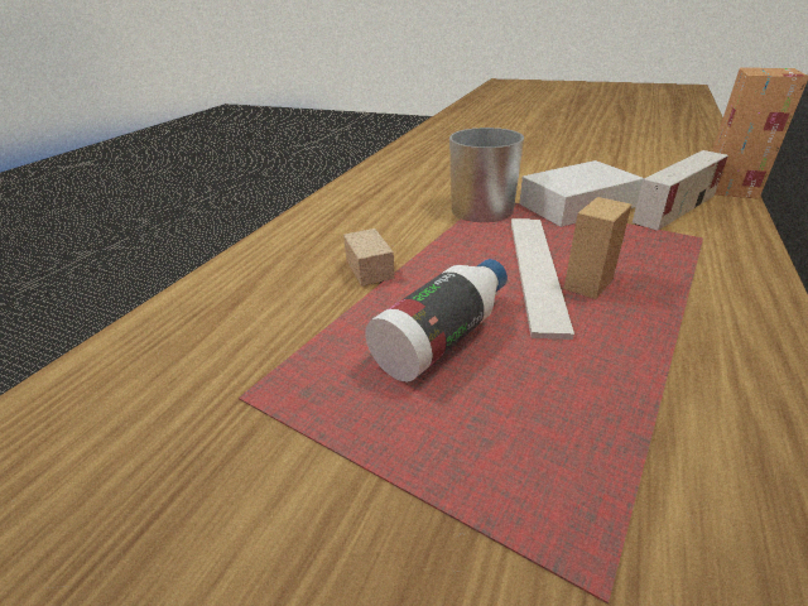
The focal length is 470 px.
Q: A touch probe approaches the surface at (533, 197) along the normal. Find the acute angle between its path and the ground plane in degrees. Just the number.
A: 0
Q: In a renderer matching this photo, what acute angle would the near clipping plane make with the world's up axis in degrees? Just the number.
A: 34
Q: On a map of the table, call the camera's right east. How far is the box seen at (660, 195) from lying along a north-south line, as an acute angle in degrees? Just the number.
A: 52
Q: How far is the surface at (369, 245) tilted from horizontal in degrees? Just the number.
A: 0
